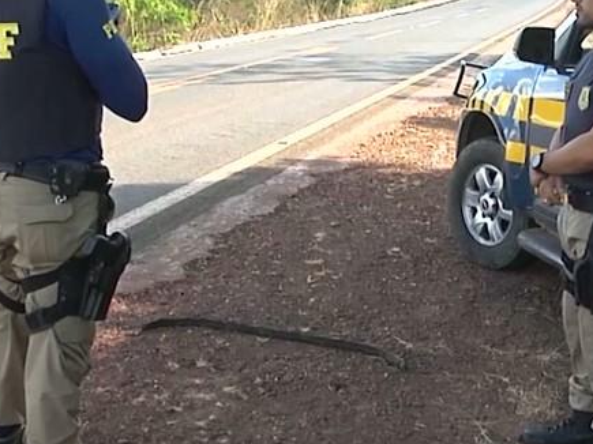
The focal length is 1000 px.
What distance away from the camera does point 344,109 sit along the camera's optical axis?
13023mm

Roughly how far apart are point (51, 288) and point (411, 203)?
15.5ft

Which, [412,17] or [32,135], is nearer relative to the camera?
[32,135]

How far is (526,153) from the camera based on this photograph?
517 centimetres

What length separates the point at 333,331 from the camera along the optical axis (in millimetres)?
4876

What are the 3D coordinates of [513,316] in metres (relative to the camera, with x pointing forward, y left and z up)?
(5.01, -1.09, -0.48)

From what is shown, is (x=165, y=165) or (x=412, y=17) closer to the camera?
(x=165, y=165)

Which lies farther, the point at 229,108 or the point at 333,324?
the point at 229,108

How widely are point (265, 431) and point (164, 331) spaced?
4.06ft

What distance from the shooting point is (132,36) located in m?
26.8

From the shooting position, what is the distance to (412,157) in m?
9.42

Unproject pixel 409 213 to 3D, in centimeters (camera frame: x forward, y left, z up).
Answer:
(718, -81, 6)

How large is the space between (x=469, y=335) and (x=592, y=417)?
116 centimetres

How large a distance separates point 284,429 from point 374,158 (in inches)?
227

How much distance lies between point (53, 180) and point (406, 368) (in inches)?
77.7

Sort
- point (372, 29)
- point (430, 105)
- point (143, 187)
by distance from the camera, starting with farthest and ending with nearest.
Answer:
point (372, 29) > point (430, 105) > point (143, 187)

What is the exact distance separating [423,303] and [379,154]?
4.52 m

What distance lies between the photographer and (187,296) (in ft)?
18.0

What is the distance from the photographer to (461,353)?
459 centimetres

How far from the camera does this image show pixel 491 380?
4.30 metres

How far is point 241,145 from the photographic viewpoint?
10559 mm

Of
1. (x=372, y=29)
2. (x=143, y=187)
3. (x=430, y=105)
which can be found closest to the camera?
(x=143, y=187)

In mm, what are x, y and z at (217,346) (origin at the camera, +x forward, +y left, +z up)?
(4734, 361, -574)
